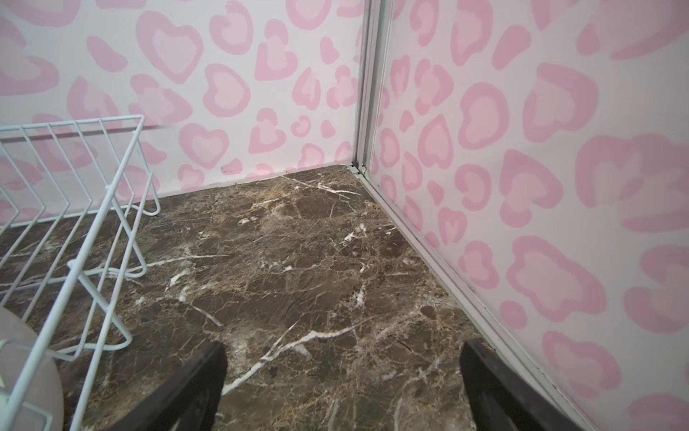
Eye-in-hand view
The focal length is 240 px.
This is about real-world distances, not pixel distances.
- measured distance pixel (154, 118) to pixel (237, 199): 15.9 centimeters
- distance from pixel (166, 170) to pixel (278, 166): 18.9 centimeters
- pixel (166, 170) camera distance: 40.6 centimeters
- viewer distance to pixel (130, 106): 34.3 centimeters
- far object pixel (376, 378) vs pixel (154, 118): pixel (154, 118)
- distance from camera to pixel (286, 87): 41.3 centimeters
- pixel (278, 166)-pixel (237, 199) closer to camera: pixel (237, 199)
